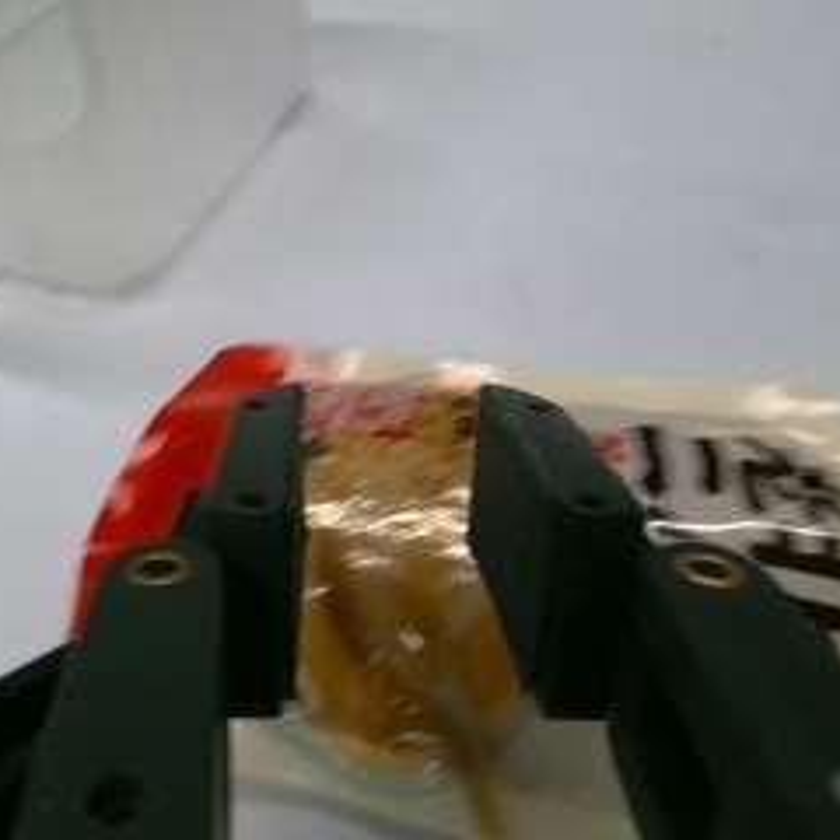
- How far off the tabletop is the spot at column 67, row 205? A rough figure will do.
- ~3 cm
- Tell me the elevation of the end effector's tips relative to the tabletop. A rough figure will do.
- ~4 cm
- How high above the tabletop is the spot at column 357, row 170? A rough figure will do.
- ~0 cm
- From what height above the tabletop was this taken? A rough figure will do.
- ~13 cm
